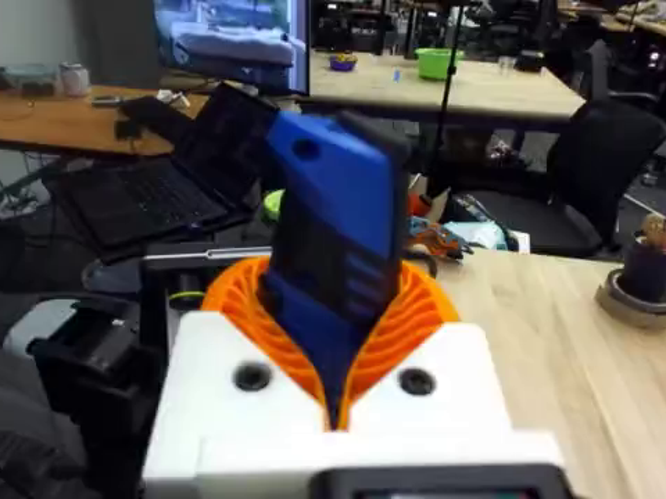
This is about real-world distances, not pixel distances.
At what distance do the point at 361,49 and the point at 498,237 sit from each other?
10.465ft

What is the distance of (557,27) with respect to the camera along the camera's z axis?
5.01 metres

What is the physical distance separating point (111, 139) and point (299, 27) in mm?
585

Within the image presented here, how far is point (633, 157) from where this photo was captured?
1652 millimetres

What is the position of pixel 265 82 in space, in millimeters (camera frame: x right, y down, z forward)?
(-184, -455, 1368)

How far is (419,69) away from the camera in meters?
2.28

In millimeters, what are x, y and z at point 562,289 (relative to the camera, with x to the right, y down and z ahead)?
(359, 62, 806)

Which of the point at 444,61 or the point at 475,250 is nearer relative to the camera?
the point at 475,250

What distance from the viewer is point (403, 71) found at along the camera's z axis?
2.37 meters

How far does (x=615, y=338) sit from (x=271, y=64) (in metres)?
1.04

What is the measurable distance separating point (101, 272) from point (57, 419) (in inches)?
61.99

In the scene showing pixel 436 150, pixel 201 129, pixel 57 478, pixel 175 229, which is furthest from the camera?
pixel 436 150

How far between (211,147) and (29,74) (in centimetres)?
108.1

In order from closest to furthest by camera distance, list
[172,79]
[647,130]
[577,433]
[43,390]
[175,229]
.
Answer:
1. [43,390]
2. [577,433]
3. [175,229]
4. [647,130]
5. [172,79]

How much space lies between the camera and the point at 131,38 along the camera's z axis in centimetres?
257.1

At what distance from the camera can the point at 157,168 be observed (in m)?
1.00

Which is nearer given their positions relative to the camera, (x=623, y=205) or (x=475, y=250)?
(x=475, y=250)

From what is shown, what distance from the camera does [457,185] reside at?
213.0cm

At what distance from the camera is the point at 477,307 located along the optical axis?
0.75m

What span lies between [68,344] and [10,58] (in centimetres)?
242.2

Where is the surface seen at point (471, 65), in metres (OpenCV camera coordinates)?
(0.697, -0.933, 2.573)

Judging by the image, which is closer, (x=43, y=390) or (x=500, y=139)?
(x=43, y=390)

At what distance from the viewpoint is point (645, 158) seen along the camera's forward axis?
162.2 cm
